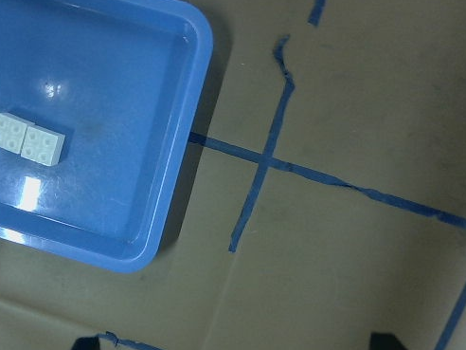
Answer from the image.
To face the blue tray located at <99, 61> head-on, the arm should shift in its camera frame up.
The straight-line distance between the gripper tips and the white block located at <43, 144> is 34.1 cm.
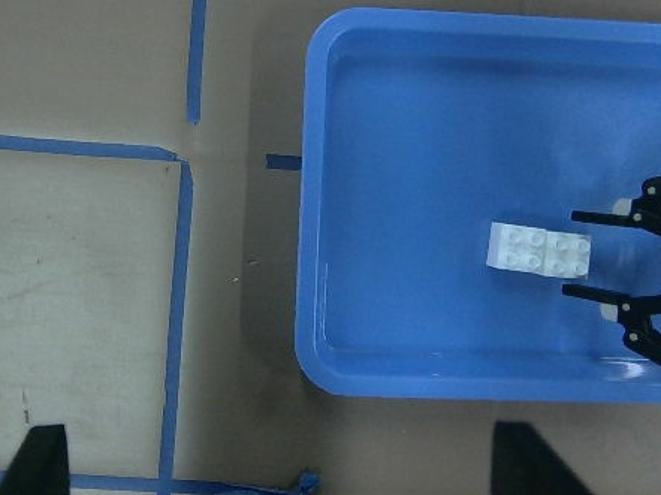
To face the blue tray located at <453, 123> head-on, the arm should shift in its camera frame up.
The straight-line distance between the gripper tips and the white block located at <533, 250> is 39.1 cm.
